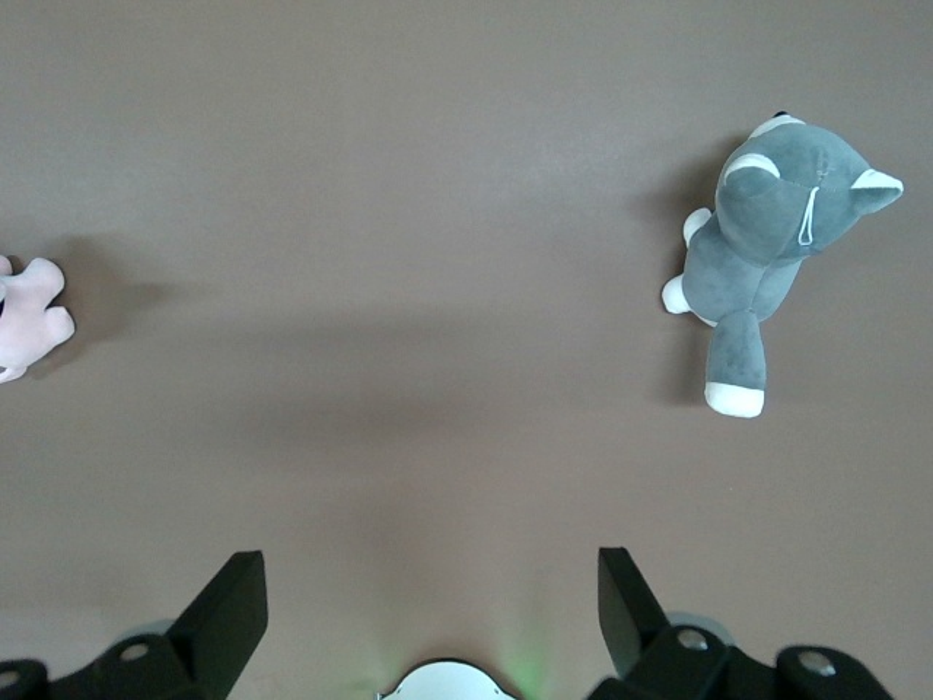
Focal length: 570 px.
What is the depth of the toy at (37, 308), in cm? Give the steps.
Real size ≈ 11.1 cm
Edge pixels: (37, 258), (37, 360)
Size in the image = 360 - 258 = 102 px
Depth = focal length · real size / size in the image = 570 · 11.1 / 102 = 62.0 cm
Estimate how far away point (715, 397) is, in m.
0.527
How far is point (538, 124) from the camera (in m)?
0.580
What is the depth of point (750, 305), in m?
0.524
